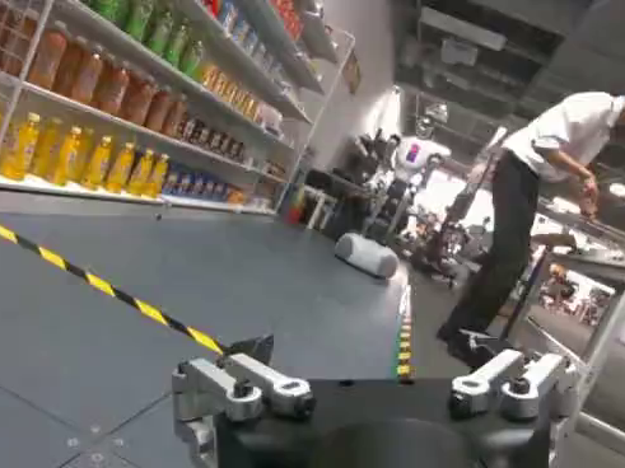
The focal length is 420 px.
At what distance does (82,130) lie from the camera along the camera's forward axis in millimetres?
1785

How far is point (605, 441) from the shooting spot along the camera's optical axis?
1711 millimetres

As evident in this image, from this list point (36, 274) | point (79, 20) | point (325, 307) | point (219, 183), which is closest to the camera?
point (36, 274)

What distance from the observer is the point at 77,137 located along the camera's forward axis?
171.4 cm

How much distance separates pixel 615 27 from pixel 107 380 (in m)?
4.641

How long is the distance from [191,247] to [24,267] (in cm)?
99.5

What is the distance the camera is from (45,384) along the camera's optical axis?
790 mm

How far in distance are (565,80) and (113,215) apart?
550.5cm

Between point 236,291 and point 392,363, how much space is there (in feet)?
2.312

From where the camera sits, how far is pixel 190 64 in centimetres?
212.1

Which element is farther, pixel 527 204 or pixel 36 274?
pixel 527 204

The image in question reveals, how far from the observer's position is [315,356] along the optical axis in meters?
1.419

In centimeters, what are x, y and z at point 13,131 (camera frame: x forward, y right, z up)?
(150.6, -100.1, 34.3)

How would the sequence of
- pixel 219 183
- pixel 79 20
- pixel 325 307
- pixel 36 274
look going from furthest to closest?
pixel 219 183, pixel 325 307, pixel 79 20, pixel 36 274

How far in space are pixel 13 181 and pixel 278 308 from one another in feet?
3.400

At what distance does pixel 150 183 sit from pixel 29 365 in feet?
4.788

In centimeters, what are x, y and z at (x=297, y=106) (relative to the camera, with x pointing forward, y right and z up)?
(356.5, -11.9, 106.6)

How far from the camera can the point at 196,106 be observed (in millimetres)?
2635

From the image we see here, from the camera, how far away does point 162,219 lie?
254.4 centimetres

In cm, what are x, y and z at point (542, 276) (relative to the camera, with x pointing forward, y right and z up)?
(278.9, 160.5, -29.6)

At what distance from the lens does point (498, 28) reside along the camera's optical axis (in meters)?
5.157

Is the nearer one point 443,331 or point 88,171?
point 88,171
